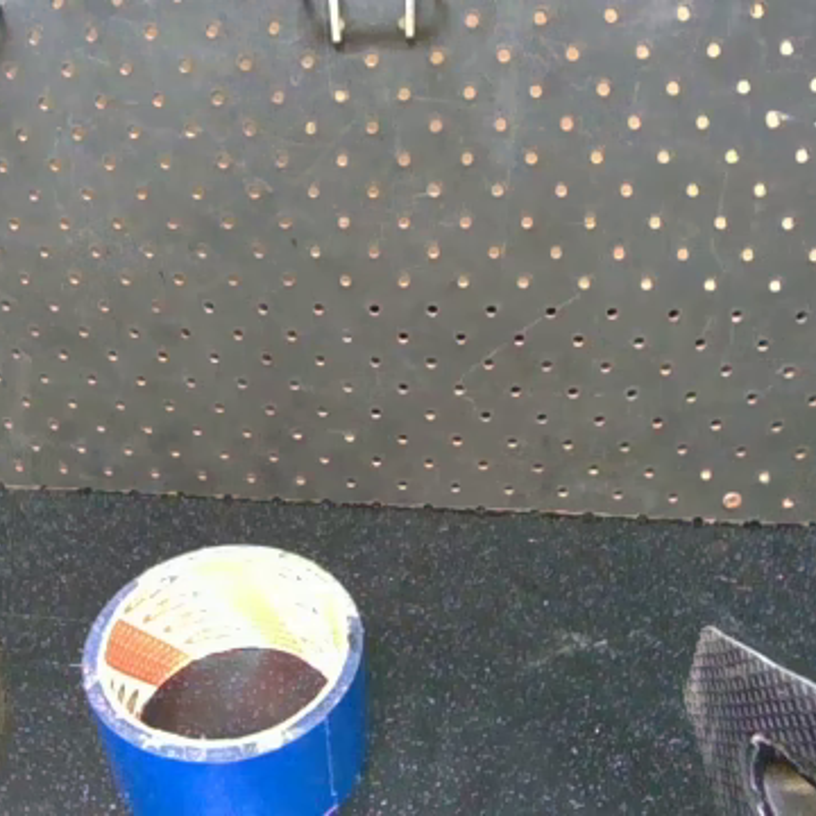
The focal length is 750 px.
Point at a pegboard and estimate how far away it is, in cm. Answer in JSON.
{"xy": [581, 257], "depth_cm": 30.7}
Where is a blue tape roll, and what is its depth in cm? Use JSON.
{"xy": [284, 771], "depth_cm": 21.3}
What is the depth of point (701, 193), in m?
0.290
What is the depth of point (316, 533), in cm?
35.9
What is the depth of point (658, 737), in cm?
25.6
